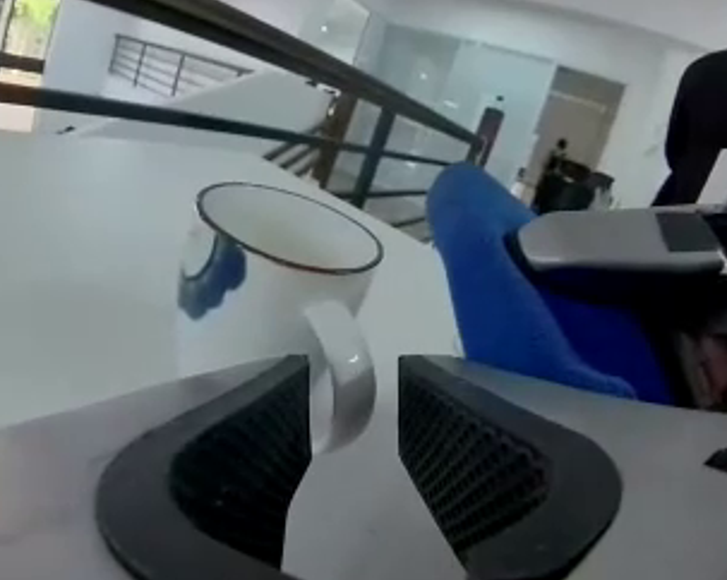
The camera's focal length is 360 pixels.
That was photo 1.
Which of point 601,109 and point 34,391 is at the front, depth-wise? Pretty sure it's point 34,391.
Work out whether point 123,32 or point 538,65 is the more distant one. Point 123,32 is the more distant one.
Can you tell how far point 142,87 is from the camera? I'd say 4.84 m.
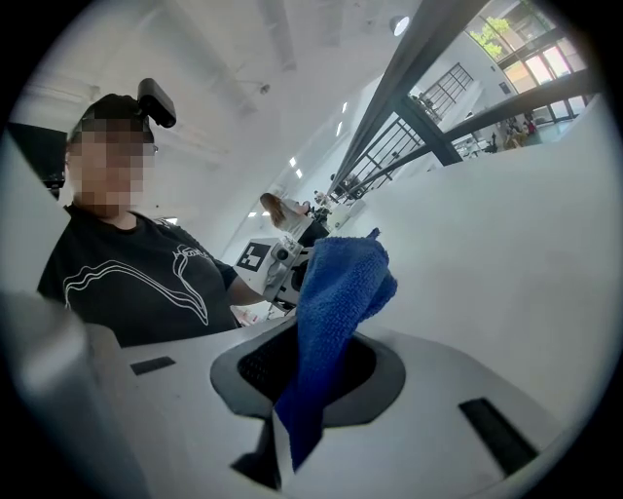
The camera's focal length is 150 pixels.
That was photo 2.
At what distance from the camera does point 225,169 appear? It's about 3.09 m away.
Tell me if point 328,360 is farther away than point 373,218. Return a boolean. False
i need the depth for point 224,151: That's 2.86 m.
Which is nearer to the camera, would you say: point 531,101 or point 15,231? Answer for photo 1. It's point 15,231.
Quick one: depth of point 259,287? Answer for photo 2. Depth: 0.22 m.
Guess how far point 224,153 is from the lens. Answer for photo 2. About 2.90 m.
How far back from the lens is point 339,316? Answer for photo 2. Somewhere near 0.08 m.
